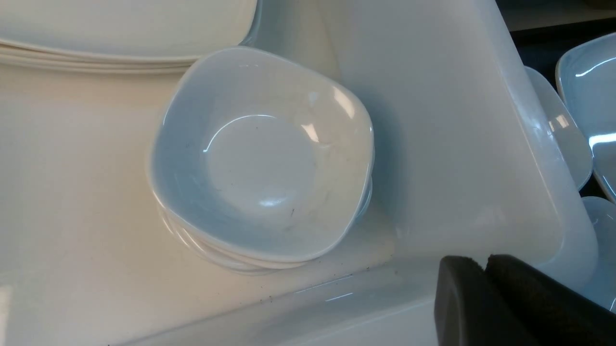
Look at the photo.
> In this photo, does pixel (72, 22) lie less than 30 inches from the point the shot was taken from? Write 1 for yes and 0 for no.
1
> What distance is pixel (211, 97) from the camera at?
10.1 inches
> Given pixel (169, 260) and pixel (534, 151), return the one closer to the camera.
Pixel (534, 151)
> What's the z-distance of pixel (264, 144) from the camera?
10.6 inches
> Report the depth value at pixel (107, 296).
10.9 inches
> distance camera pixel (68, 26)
11.5 inches
